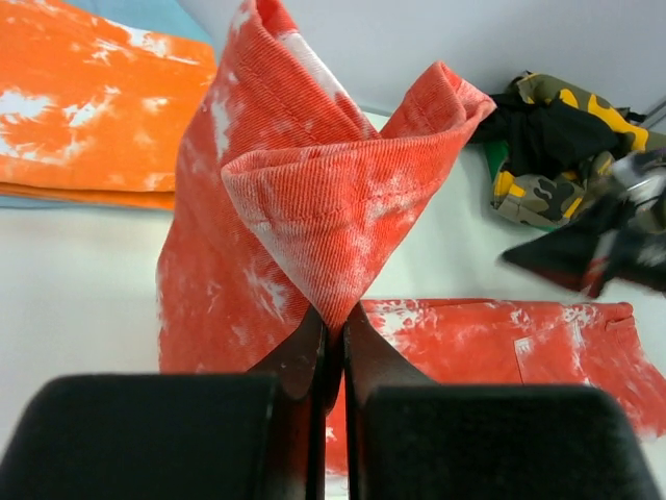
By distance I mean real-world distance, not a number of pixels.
The direct distance between the spot at pixel [594, 203] and the spot at pixel [451, 363] works out to 23.0 centimetres.
From where the picture was taken, the spot at pixel [372, 373] is about 7.8 centimetres away.
Comparing how far the spot at pixel [414, 196] and the spot at pixel [414, 361] are from the camera, the farther is the spot at pixel [414, 361].
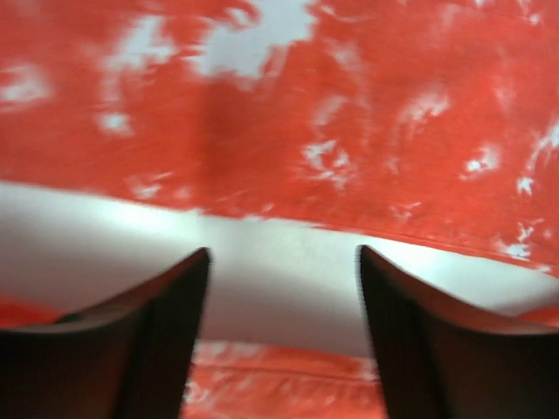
The direct distance between the spot at pixel [532, 235] and the spot at pixel [252, 148] works out to 23.5 centimetres.
From where the picture was taken, the spot at pixel [532, 235] is about 27.2 centimetres away.
Comparing how far the spot at pixel [527, 141] and the spot at pixel [159, 125] are from the camera, the farther is the spot at pixel [527, 141].
